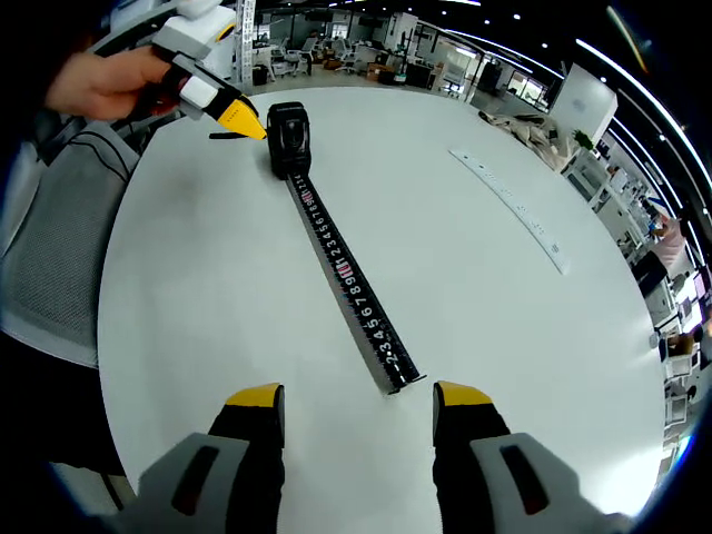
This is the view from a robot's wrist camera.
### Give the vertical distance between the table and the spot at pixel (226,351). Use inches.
Around 0.0 inches

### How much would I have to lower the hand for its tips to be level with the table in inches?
Around 1.4 inches

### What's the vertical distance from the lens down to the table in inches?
Around 6.8 inches

